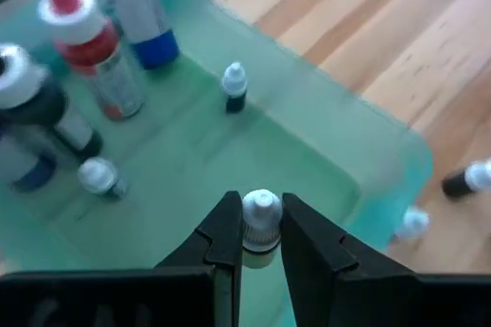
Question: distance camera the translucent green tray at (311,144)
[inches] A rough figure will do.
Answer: 10 inches or so.

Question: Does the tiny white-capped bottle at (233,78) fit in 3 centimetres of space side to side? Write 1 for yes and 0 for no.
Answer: 1

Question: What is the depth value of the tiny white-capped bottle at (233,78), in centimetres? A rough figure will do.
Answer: Around 21 centimetres.

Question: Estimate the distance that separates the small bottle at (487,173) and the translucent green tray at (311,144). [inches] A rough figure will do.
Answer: It's about 5 inches.

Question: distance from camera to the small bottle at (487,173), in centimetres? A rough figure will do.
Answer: Looks like 20 centimetres.

